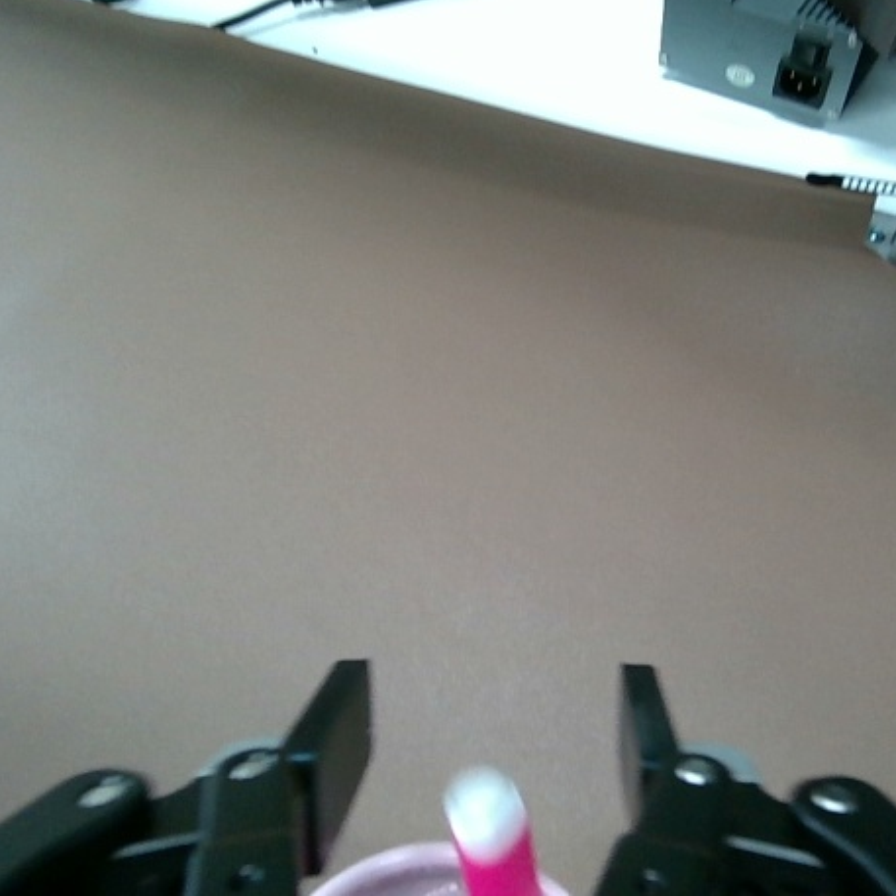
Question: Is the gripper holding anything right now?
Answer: No, its jaws are open and don't appear to be gripping anything.

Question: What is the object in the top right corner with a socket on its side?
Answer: A grey metal power supply

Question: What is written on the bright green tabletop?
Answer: The surface is brown, with no visible writing.

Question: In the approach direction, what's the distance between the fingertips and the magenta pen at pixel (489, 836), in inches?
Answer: 0.3

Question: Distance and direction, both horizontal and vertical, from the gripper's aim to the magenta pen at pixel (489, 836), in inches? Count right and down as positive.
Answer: -0.1, 1.4

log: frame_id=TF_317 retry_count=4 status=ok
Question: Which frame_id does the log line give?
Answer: The log line gives the frame_id as TF_317.

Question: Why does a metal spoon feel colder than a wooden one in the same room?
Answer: Metal conducts heat away from your hand faster than wood does.

